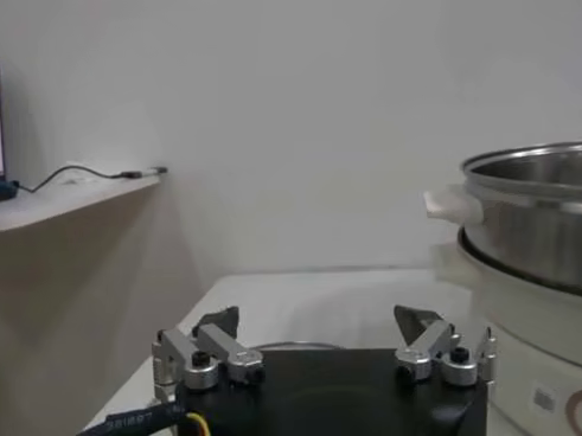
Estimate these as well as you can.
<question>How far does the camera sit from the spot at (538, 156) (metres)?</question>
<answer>0.419m</answer>
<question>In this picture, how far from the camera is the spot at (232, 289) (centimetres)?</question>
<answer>70.7cm</answer>
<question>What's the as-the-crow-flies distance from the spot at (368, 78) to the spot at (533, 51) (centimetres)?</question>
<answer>24.9cm</answer>
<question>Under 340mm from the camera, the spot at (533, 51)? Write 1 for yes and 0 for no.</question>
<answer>0</answer>
